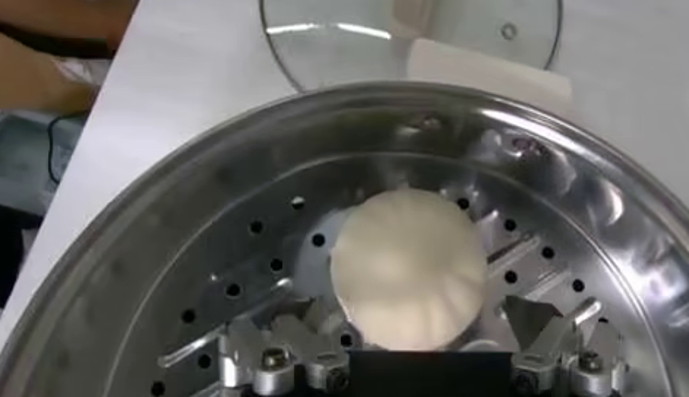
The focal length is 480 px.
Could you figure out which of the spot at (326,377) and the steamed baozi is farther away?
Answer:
Looks like the steamed baozi.
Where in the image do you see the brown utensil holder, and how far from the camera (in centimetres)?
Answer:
This photo doesn't show any brown utensil holder.
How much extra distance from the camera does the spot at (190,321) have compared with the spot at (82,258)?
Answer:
I'd say 6.0 cm.
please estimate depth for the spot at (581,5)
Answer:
Approximately 44.3 cm.
